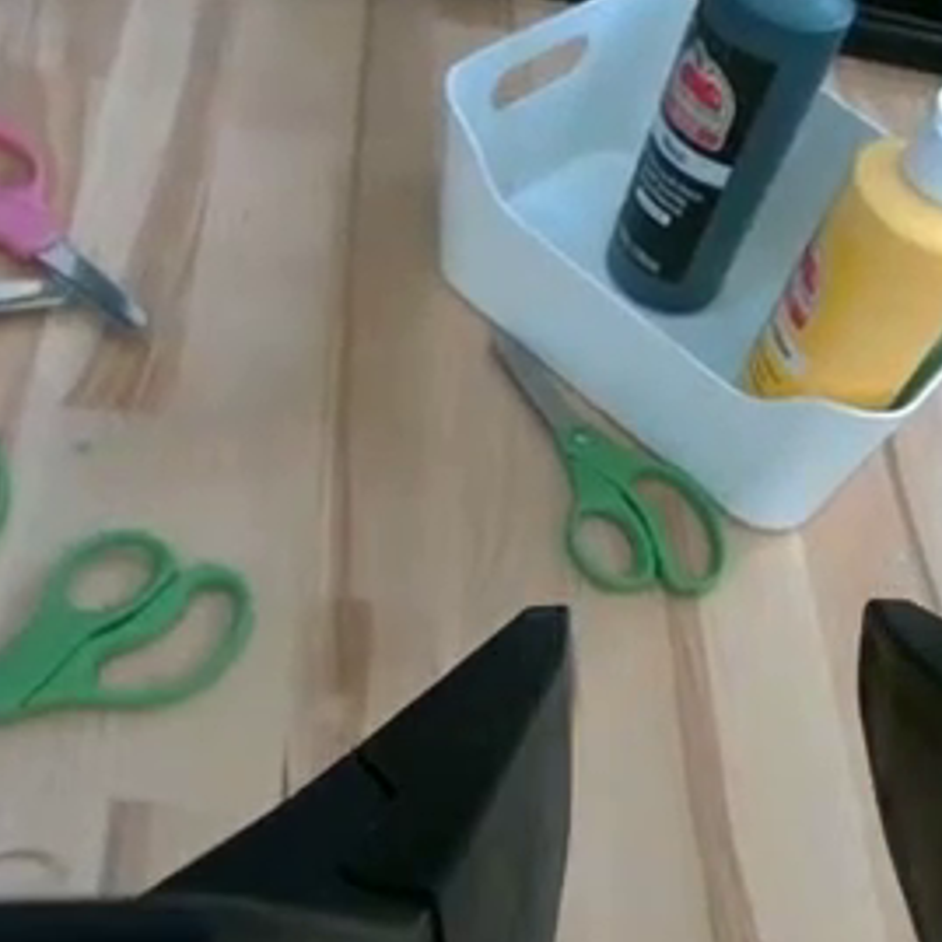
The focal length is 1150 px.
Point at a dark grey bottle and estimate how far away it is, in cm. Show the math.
Location: (772, 19)
Edges: (672, 72), (792, 129)
Size in pixels = sqrt((792 - 672)**2 + (129 - 72)**2) = 133 px
Physical size ~ 4.5 cm
Depth = focal length * physical size / size in pixels = 1150 * 4.5 / 133 = 38.9 cm
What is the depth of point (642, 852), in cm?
33.5
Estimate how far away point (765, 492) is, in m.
0.395
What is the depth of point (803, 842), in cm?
35.1
